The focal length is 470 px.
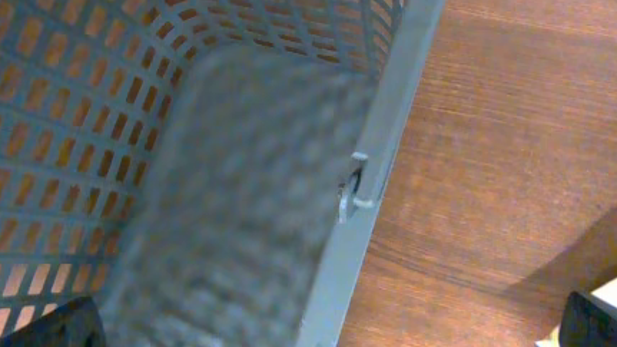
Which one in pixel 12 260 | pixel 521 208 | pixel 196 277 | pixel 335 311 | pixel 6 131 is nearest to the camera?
pixel 335 311

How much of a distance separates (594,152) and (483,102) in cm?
11.4

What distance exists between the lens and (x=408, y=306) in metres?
0.445

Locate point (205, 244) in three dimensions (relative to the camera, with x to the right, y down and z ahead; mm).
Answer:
(-103, 71, 478)

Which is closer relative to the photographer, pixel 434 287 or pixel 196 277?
pixel 434 287

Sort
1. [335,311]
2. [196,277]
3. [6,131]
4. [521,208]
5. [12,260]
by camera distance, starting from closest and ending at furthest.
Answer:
[335,311]
[6,131]
[12,260]
[521,208]
[196,277]

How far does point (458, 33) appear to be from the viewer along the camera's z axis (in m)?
0.477

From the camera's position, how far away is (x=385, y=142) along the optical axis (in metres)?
0.191

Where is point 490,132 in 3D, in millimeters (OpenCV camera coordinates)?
(181, -41, 452)

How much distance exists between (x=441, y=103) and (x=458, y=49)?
0.062m

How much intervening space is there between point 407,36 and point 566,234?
12.51 inches

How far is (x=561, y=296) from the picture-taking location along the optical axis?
1.350 feet

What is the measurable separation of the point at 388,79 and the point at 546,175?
30.8 cm

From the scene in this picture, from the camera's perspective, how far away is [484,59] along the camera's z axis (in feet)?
1.527

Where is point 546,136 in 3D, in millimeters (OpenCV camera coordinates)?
(231, -35, 437)

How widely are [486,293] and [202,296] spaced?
0.273 metres

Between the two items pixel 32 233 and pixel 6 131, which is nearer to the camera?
pixel 6 131

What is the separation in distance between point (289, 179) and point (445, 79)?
19.1cm

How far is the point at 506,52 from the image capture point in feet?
1.512

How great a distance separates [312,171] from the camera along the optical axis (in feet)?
1.517

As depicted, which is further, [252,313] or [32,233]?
[252,313]

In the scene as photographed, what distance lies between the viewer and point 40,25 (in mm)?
357

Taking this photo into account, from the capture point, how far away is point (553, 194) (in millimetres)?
427
